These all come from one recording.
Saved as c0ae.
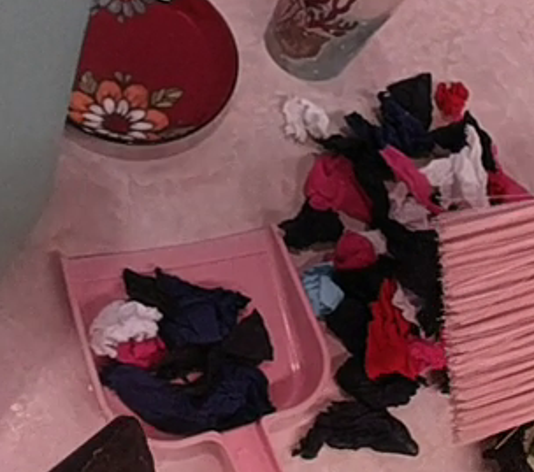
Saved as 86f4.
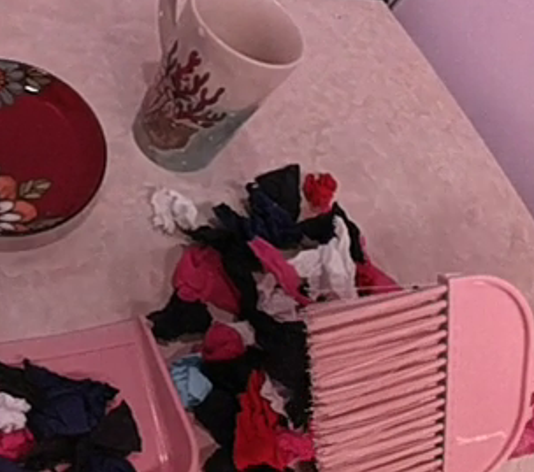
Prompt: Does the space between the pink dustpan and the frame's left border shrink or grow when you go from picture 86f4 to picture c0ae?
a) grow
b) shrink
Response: a) grow

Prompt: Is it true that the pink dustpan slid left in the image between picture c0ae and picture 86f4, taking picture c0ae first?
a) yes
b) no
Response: a) yes

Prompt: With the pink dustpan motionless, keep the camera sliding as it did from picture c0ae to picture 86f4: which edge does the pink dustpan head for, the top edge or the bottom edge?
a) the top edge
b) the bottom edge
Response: b) the bottom edge

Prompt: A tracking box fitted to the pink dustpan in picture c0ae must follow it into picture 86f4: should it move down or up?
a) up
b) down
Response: b) down

